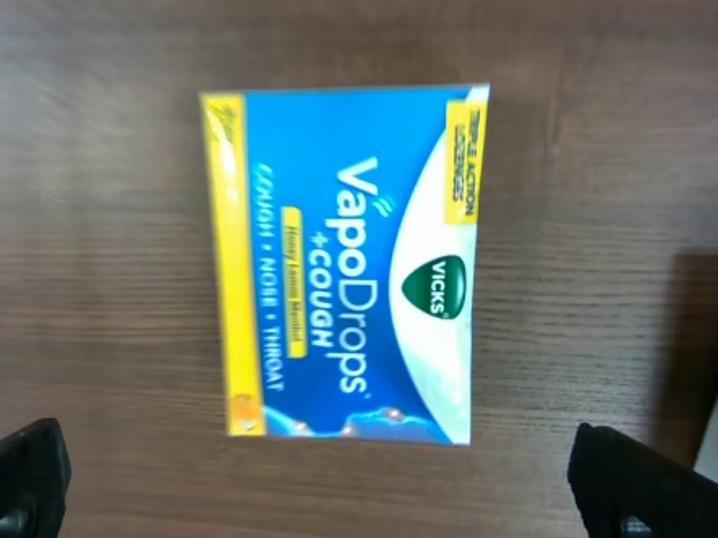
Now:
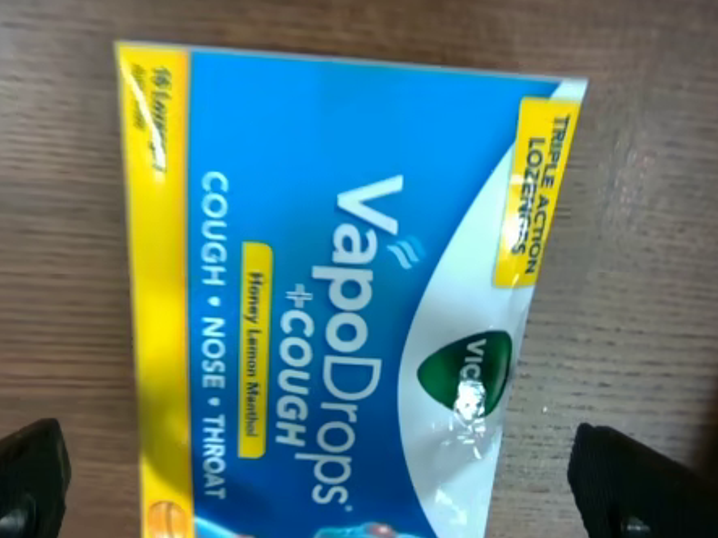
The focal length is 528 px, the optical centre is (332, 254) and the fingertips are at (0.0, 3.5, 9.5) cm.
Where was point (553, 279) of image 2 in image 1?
[514, 232]
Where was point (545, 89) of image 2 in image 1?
[462, 93]
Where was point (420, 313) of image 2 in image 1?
[398, 246]
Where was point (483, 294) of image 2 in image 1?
[438, 230]
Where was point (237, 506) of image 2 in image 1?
[291, 396]
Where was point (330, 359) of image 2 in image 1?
[343, 282]
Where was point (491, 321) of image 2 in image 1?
[447, 248]
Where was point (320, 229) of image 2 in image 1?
[328, 195]
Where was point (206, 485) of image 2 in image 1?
[269, 380]
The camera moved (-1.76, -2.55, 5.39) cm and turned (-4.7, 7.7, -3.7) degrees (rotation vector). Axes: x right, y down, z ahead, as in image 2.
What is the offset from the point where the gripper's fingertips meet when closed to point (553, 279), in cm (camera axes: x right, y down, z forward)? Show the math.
Same point in image 1: (514, 232)
Lens distortion: small
Without the rotation = (514, 232) rotated by (4.7, -7.7, 3.7) degrees = (441, 199)
Parallax in x = 441 - 553 = -112 px
Pixels from centre = 441 - 332 = 109 px
Depth = (focal length * move right - pixels from centre * move ahead) / parallax = (528 * (-1.76) - 109 * 5.39) / (-112) = (-929.28 - 587.51) / (-112) = -1516.79 / (-112) = 13.5 cm
Right of the camera = (x - centre x) * depth / focal length = (553 - 332) * 13.5 / 528 = 5.7 cm
Down from the camera = (y - centre y) * depth / focal length = (279 - 254) * 13.5 / 528 = 0.6 cm
Offset = (right, down, depth) - fingertips = (5.7, 0.6, 13.5) - (0.0, 3.5, 9.5) = (5.7, -2.9, 4.0) cm
Between the fingers? no
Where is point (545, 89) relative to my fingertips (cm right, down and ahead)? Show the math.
Same point in image 1: (462, 93)
Lens distortion: small
Without the rotation = (462, 93) rotated by (4.7, -7.7, 3.7) degrees = (403, 56)
Parallax in x = 403 - 545 = -142 px
Pixels from centre = 403 - 332 = 71 px
Depth = (focal length * move right - pixels from centre * move ahead) / parallax = (528 * (-1.76) - 71 * 5.39) / (-142) = (-929.28 - 382.69) / (-142) = -1311.97 / (-142) = 9.2 cm
Right of the camera = (x - centre x) * depth / focal length = (545 - 332) * 9.2 / 528 = 3.7 cm
Down from the camera = (y - centre y) * depth / focal length = (89 - 254) * 9.2 / 528 = -2.9 cm
Offset = (right, down, depth) - fingertips = (3.7, -2.9, 9.2) - (0.0, 3.5, 9.5) = (3.7, -6.4, -0.3) cm
Between the fingers? no
